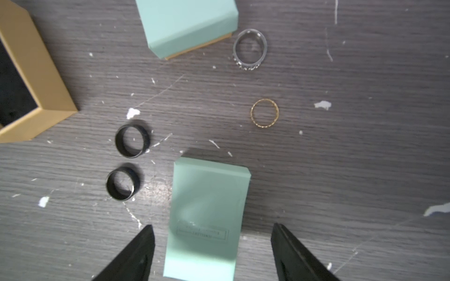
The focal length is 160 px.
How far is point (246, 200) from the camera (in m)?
0.117
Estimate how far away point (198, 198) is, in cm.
9.8
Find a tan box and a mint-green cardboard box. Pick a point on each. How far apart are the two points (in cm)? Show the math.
Tan box: pixel (31, 60), depth ≈ 10.4 cm
Mint-green cardboard box: pixel (210, 187), depth ≈ 9.7 cm
Gap across the image ≈ 14.2 cm
Depth gap = 10.4 - 9.7 = 0.7 cm
Straight-line distance = √(gap across the image² + depth gap²) = √(14.2² + 0.7²) = 14.2 cm
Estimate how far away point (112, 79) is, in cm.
11.6
